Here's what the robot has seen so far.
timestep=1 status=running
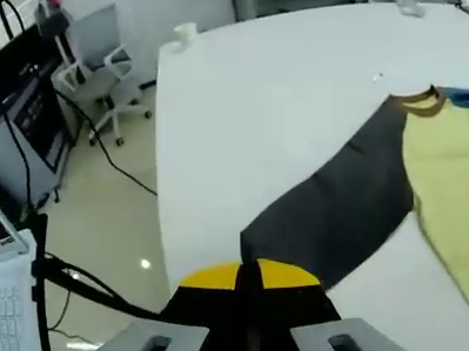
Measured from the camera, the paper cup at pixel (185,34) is 67.8 centimeters away.
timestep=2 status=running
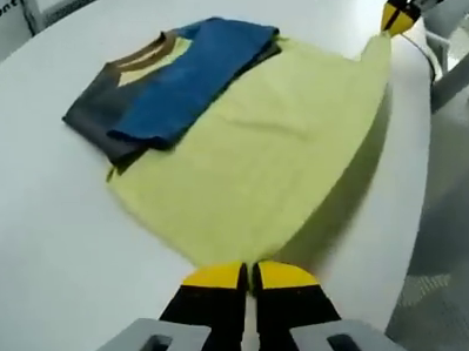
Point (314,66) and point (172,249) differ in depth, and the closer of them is point (172,249).
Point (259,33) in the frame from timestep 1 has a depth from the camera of 70.6 centimeters.
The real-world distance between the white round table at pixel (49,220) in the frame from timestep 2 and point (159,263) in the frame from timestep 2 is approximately 13.9 centimeters.
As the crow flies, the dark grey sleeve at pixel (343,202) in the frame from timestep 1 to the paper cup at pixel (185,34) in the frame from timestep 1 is 68.1 centimeters.
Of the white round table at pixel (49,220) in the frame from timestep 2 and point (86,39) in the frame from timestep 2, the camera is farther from point (86,39) in the frame from timestep 2.
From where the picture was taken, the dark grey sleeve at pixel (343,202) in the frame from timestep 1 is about 27.4 centimeters away.
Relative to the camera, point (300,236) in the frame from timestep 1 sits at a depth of 26.5 centimeters.
